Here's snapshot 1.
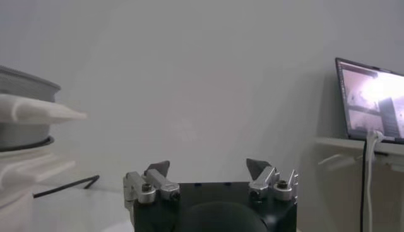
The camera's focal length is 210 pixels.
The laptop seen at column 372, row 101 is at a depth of 624 millimeters.
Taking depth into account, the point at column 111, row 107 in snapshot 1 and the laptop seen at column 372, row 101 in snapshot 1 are 757 millimeters apart.
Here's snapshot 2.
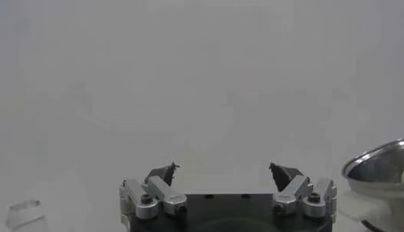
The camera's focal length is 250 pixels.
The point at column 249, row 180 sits 655 millimeters from the camera.
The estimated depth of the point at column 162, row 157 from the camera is 660 millimeters.
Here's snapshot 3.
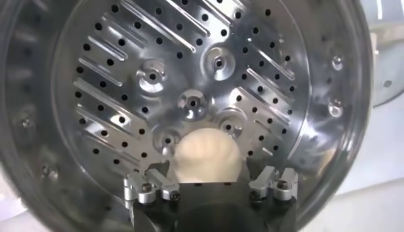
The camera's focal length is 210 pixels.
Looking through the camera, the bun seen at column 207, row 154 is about 235 millimeters away.
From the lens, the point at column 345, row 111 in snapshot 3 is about 196 millimeters away.
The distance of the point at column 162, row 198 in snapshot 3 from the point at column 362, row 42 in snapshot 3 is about 201 millimeters.
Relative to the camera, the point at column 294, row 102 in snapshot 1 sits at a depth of 636 millimeters.
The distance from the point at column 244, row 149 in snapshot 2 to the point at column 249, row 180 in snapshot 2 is 82 millimeters.
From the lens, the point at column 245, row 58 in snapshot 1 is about 610 millimeters away.
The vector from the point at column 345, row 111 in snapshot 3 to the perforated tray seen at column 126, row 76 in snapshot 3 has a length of 218 millimeters.
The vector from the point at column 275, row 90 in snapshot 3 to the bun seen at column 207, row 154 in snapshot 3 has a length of 108 millimeters.
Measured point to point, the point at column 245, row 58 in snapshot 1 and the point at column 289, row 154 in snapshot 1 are 315 millimeters apart.
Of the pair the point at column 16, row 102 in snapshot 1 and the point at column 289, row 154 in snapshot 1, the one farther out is the point at column 289, row 154 in snapshot 1.
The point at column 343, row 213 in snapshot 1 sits 612 millimeters from the camera.
